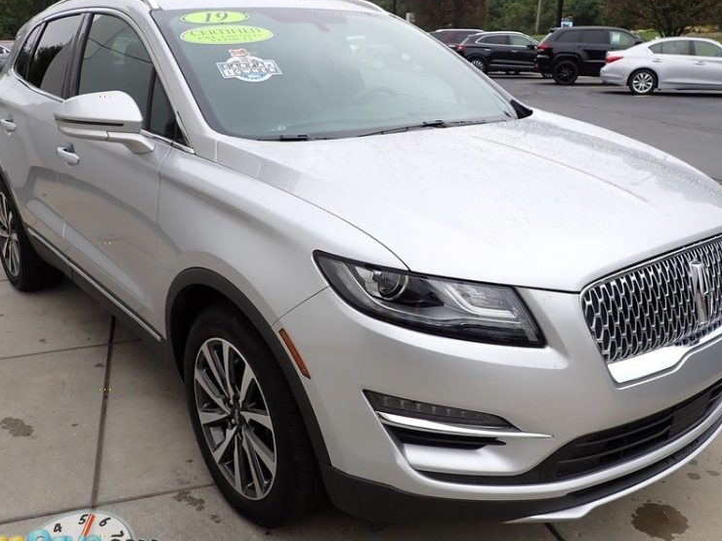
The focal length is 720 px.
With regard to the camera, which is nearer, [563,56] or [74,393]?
[74,393]

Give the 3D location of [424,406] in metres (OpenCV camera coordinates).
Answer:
(0.17, 0.36, 1.90)

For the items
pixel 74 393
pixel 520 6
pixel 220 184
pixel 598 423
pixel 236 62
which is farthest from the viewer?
pixel 520 6

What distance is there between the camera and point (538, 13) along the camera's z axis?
6086cm

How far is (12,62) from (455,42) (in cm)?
2402

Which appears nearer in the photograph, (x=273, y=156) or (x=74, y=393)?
(x=273, y=156)

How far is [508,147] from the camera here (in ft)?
8.86

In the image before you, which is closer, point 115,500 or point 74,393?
point 115,500

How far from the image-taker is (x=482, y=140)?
281cm

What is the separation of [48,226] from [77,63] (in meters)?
0.86

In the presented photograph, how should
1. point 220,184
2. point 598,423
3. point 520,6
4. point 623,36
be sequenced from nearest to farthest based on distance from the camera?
point 598,423 → point 220,184 → point 623,36 → point 520,6

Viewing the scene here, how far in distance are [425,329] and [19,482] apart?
6.10 ft

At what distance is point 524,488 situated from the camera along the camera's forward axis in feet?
6.40

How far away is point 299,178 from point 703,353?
1333 millimetres

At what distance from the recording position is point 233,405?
246 centimetres

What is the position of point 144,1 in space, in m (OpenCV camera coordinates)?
(-0.96, -1.19, 3.19)

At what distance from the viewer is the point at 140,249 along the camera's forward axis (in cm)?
285

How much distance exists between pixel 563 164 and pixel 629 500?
126 centimetres

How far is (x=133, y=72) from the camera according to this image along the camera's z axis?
3.09 m

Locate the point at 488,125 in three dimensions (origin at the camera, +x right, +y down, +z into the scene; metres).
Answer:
(0.55, -0.62, 3.09)

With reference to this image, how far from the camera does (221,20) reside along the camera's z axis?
311cm

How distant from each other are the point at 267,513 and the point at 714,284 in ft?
5.30

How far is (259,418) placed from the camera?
7.57 ft
